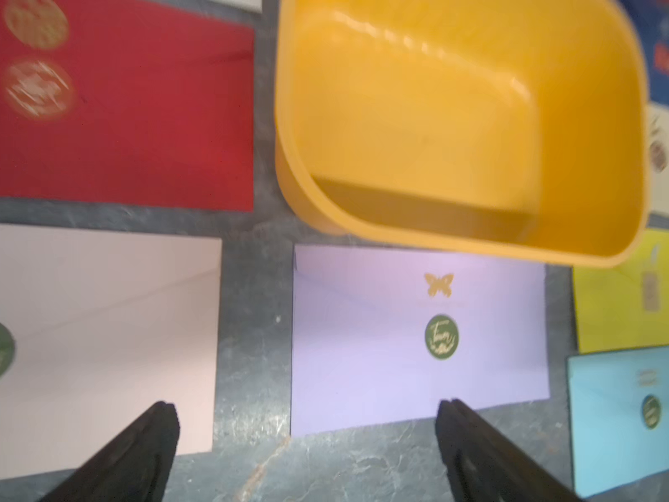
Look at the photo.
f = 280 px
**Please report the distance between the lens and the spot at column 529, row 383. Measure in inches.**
9.6 in.

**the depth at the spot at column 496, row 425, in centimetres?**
23.0 cm.

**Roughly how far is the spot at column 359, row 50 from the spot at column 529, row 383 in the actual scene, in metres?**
0.274 m.

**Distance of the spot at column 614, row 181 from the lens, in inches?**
8.6 in.

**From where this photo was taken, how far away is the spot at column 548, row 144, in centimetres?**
25.8 cm.

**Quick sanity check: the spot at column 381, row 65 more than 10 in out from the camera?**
No.

